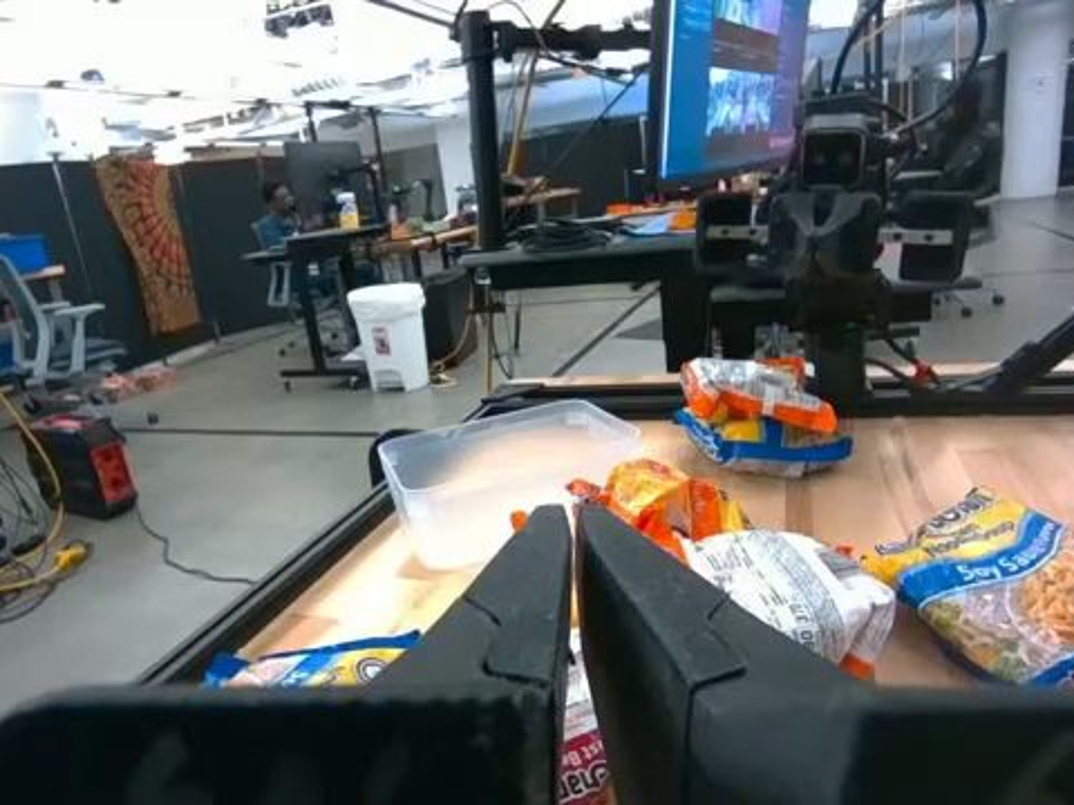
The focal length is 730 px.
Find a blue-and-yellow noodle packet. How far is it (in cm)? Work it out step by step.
Pixel: (759, 446)
Endpoints: (690, 435), (849, 457)
Apparent size = sqrt((849 - 690)**2 + (457 - 435)**2) = 161 px
Actual size ~ 12.6 cm
Distance = focal length * actual size / apparent size = 730 * 12.6 / 161 = 57.1 cm
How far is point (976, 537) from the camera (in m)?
0.393
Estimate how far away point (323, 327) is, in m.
5.452
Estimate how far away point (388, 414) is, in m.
3.992
